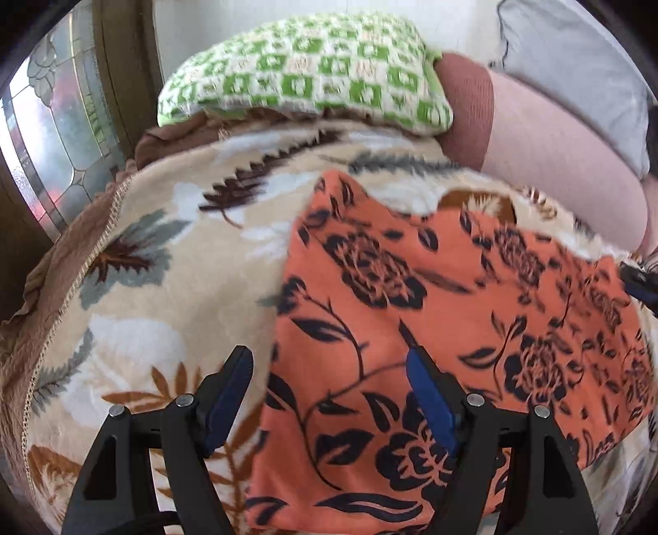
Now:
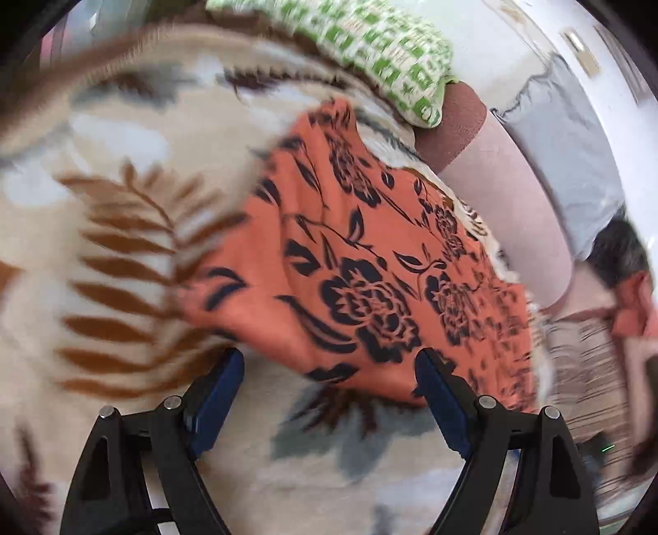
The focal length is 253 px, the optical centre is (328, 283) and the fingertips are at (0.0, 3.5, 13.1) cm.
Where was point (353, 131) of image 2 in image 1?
[364, 200]
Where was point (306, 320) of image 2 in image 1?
[367, 504]
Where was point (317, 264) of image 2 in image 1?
[368, 435]
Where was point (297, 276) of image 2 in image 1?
[341, 469]
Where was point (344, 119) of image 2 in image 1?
[346, 199]
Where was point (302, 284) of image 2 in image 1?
[352, 471]
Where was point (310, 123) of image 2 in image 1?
[304, 242]
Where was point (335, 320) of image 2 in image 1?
[398, 489]
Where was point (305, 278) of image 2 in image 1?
[352, 464]
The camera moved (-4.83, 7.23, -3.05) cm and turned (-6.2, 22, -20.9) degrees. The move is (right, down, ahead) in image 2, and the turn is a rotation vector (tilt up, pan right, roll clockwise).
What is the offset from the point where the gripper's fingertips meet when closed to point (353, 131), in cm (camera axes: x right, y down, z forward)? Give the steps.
In image 1: (364, 200)
Lens distortion: large, but it mostly cancels out here
Without the rotation = (364, 200) rotated by (6.2, -22, 20.9) degrees = (301, 170)
Shift in x = 301 − 353 = -52 px
Pixels from centre = 301 − 328 = -27 px
Depth = (focal length × move right − pixels from centre × move ahead) ÷ shift = (253 × (-4.83) − (-27) × (-3.05)) ÷ (-52) = (-1221.99 − 82.35) ÷ (-52) = -1304.34 ÷ (-52) = 25.1 cm
Right of the camera ≈ 2.9 cm
Down from the camera ≈ -17.5 cm
From the fingertips = (right, down, depth) − fingertips = (2.9, -17.5, 25.1) − (0.0, 3.5, 13.1) = (2.9, -21.0, 12.0) cm
Between the fingers? no
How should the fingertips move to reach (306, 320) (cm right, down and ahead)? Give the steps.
In image 1: (367, 504)
Lens distortion: too large to triangulate
Depth by eye ≈ 12.2 cm
Right of the camera = (x − centre x) × depth ÷ focal length = (306 − 328) × 12.2 ÷ 253 = -1.1 cm
Down from the camera = (y − centre y) × depth ÷ focal length = (320 − 283) × 12.2 ÷ 253 = 1.8 cm
From the fingertips = (right, down, depth) − fingertips = (-1.1, 1.8, 12.2) − (0.0, 3.5, 13.1) = (-1.1, -1.7, -0.9) cm
Between the fingers? no
